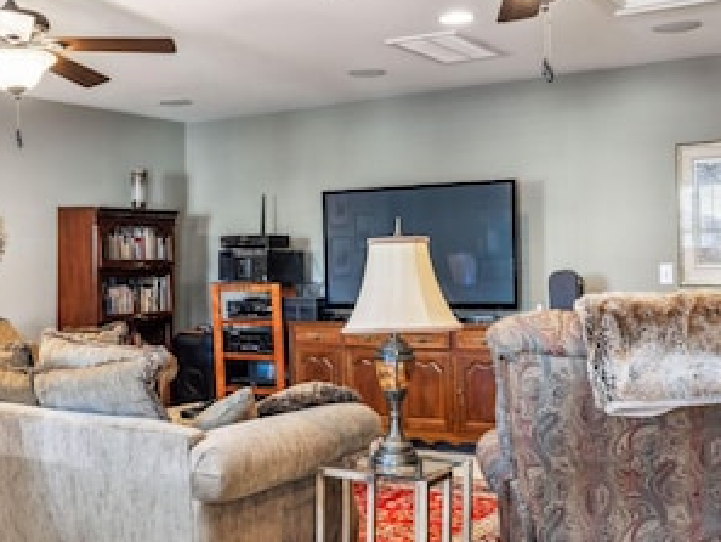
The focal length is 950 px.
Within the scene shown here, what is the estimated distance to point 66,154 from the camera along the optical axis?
6.49 m

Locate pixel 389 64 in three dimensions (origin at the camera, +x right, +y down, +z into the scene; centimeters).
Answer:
(16, -119, 553)

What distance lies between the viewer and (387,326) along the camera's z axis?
9.34 feet

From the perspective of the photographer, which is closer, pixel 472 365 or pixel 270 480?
pixel 270 480

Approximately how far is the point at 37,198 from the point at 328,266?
2.06m

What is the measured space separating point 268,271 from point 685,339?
4581 millimetres

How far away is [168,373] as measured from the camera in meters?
2.97

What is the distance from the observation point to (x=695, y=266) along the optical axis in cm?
558

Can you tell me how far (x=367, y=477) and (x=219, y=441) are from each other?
1.54ft

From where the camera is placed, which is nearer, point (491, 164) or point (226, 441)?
point (226, 441)

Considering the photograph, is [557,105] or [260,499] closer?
[260,499]

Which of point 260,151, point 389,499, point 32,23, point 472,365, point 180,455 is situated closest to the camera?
point 180,455

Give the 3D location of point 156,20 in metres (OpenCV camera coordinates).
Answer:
(-0.95, -1.17, 4.41)

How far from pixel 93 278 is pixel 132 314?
1.52 feet

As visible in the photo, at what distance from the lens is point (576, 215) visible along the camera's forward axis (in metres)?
6.00

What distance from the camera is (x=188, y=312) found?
7.45 metres

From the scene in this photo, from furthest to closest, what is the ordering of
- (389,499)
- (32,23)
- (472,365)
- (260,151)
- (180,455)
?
(260,151), (472,365), (389,499), (32,23), (180,455)

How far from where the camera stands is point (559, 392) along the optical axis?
8.24ft

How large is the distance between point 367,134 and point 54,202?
2224mm

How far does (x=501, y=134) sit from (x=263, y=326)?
81.4 inches

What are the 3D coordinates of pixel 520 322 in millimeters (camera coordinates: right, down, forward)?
(420, 136, 2552)

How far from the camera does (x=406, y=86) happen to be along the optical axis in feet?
20.5

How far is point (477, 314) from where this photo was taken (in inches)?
244
